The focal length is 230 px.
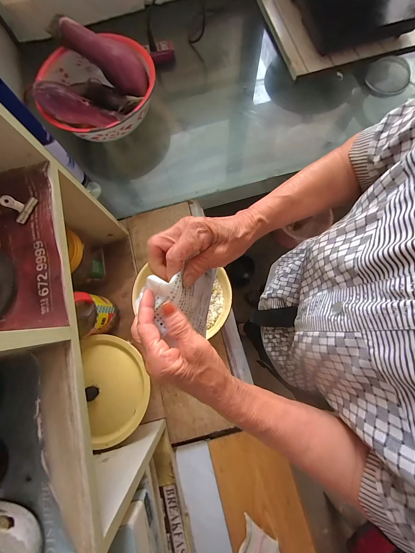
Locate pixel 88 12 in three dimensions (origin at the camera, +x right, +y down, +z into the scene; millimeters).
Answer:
(-358, -793, 646)

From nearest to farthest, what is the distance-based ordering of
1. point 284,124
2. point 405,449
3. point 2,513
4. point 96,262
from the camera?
point 405,449 < point 2,513 < point 96,262 < point 284,124

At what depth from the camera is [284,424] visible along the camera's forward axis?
23.6cm

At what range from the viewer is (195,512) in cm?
53.3

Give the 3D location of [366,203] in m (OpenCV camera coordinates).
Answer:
(0.177, -0.082, 0.254)

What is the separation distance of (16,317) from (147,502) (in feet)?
1.161

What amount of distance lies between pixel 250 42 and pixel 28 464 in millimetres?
1141

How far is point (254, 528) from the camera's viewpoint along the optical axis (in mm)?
490

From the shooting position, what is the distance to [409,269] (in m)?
0.173

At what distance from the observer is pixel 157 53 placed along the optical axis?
61.2 centimetres

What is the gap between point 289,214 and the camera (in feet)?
0.947

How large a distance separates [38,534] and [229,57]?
1.260 metres

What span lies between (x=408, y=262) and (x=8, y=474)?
0.447 meters

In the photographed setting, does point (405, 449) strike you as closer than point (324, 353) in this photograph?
Yes

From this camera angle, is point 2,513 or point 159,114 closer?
point 2,513

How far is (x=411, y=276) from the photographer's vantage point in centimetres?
17.1

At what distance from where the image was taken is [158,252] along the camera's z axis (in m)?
0.248

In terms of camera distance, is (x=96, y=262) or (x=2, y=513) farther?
(x=96, y=262)

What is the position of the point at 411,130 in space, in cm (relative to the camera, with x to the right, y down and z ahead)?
(19.3, -13.9, 21.5)

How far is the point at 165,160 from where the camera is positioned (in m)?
0.698

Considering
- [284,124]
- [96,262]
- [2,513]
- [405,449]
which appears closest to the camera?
[405,449]

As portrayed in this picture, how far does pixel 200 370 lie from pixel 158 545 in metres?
0.373

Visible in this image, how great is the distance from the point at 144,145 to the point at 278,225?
2.093 feet
